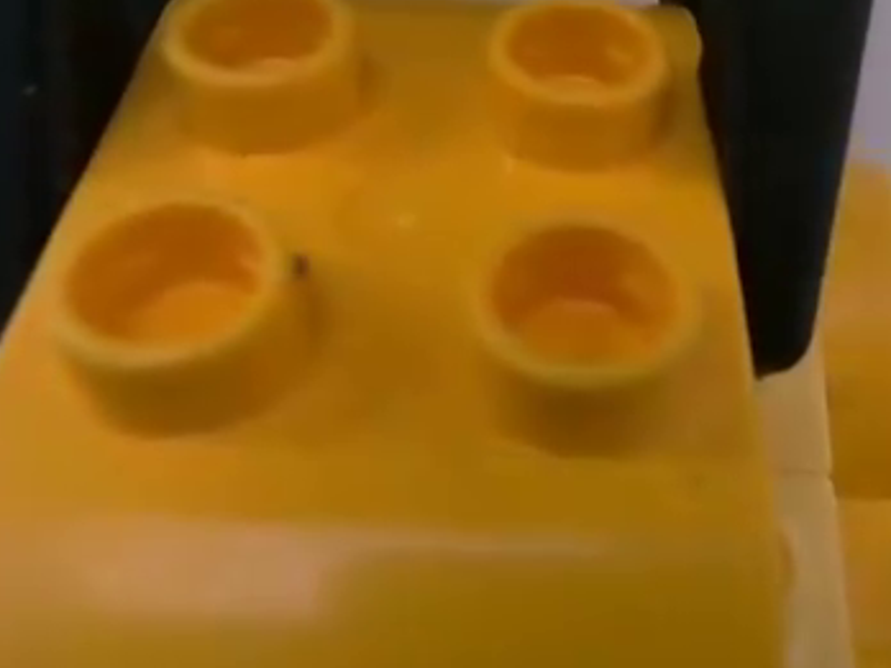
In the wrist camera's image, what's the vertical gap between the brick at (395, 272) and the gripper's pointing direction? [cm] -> 5.0 centimetres up
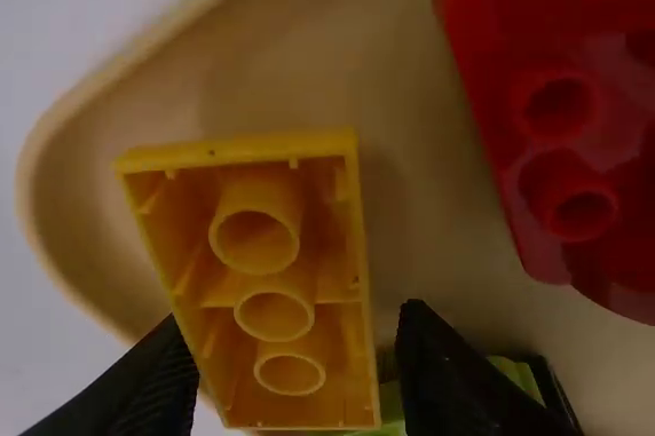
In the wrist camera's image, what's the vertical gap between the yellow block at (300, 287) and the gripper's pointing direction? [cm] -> 2.6 centimetres up
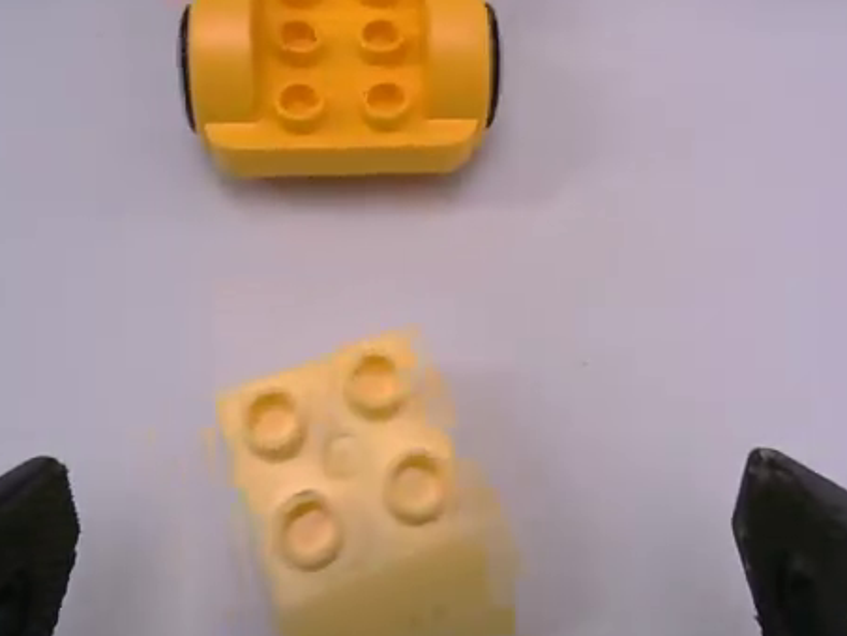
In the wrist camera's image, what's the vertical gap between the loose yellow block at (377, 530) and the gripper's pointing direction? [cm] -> 0.7 centimetres down
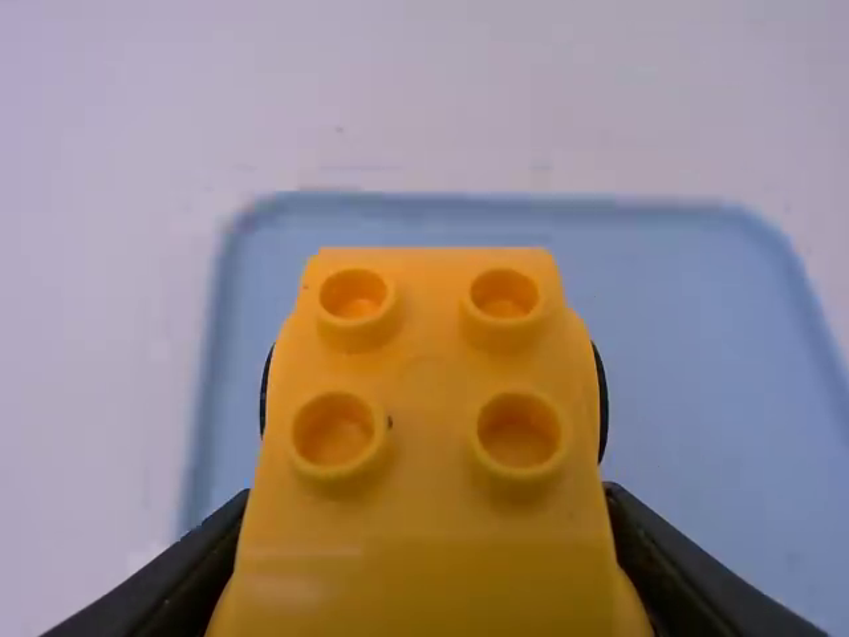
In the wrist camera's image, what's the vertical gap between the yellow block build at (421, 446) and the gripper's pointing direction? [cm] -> 2.8 centimetres up
